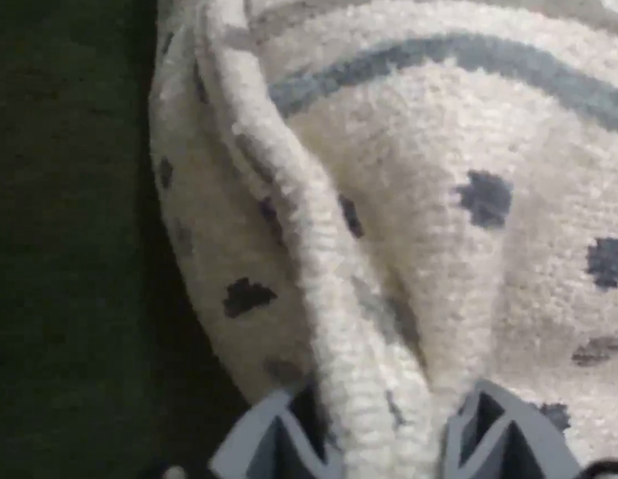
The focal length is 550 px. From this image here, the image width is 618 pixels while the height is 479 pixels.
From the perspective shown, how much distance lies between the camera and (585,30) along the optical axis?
10.0cm

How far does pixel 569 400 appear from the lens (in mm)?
105

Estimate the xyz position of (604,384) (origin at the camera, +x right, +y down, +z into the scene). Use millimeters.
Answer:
(61, 31, 107)

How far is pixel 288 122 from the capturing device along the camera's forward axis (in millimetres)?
104

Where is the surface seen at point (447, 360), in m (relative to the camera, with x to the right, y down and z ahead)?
(0.023, 0.021, 0.090)

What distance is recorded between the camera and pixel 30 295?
0.555 feet

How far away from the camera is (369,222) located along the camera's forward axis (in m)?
0.10

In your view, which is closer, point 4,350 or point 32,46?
point 4,350

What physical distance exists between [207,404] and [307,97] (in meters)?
0.11

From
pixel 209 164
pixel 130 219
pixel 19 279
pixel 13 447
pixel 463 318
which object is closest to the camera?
pixel 463 318

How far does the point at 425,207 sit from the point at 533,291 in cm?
2.8

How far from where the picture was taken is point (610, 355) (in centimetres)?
10.4

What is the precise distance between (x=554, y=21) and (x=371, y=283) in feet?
0.20

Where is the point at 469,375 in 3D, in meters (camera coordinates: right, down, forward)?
(0.027, 0.024, 0.091)

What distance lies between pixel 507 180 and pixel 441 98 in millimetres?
18

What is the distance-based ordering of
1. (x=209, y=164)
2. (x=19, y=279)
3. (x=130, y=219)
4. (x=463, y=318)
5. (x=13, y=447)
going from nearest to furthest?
(x=463, y=318)
(x=209, y=164)
(x=13, y=447)
(x=19, y=279)
(x=130, y=219)

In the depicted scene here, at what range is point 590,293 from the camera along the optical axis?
0.325ft

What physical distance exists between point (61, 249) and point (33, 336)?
3.0 cm

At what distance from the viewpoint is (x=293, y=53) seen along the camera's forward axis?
106 mm

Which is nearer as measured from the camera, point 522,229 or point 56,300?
point 522,229

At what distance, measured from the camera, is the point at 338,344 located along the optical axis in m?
0.09

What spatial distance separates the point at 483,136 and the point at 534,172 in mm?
13

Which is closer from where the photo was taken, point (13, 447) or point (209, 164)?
point (209, 164)
